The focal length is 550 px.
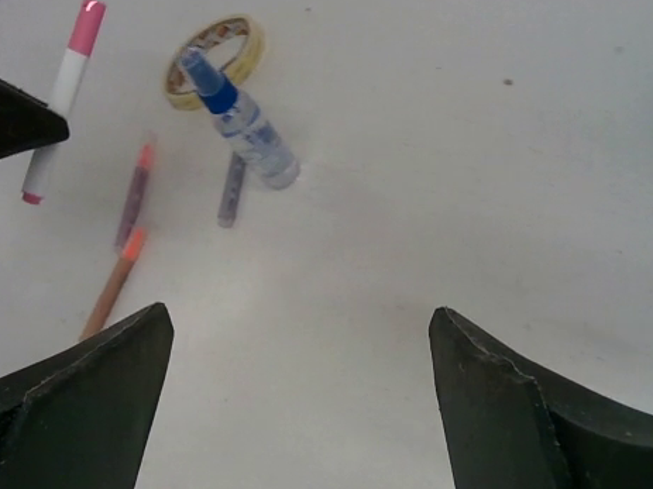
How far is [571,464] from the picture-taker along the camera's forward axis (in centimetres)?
6.7

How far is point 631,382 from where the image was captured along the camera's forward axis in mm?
289

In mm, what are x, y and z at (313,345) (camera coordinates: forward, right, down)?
(364, -8, 67)

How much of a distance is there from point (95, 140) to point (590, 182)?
0.44 meters

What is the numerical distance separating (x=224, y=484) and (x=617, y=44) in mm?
393

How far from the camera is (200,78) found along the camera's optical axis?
0.33 m

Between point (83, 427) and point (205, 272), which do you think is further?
point (205, 272)

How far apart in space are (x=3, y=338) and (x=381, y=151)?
1.179 feet

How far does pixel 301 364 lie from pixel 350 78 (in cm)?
23.6

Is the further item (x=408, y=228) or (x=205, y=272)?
(x=205, y=272)

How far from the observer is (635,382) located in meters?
0.29

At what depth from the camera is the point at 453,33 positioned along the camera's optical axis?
0.43 m

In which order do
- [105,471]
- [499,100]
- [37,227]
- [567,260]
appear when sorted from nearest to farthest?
[105,471], [567,260], [499,100], [37,227]

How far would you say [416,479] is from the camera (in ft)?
1.01

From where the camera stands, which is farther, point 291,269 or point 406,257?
point 291,269

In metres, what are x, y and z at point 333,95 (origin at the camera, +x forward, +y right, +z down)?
(0.452, 0.006, -0.121)

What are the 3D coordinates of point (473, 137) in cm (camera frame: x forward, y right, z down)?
(38.8, 10.2, -7.5)

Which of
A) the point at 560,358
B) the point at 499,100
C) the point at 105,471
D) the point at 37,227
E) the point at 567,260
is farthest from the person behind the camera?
the point at 37,227

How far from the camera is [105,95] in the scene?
56.6 centimetres

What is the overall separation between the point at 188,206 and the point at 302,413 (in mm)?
203

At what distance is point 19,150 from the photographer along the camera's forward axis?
29.7 cm

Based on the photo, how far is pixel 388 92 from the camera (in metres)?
0.43

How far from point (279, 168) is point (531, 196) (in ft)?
0.58
